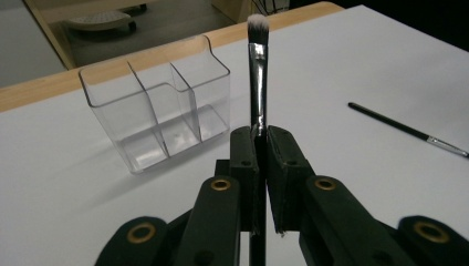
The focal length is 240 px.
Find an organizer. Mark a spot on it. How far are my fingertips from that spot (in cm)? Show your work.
Where the fingertips would meet: pixel (255, 148), depth ≈ 11.4 cm
Organizer: pixel (158, 94), depth ≈ 20.9 cm
Forward = object depth - fingertip depth = 20.9 - 11.4 = 9.5 cm
Right of the fingertips ≈ -7.6 cm
Down from the fingertips ≈ -4.1 cm
Straight-line distance = √(forward² + right² + down²) = √(9.5² + (-7.6)² + (-4.1)²) = 12.8 cm
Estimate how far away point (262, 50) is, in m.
0.087
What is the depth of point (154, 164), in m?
0.268
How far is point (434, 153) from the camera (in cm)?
28.3
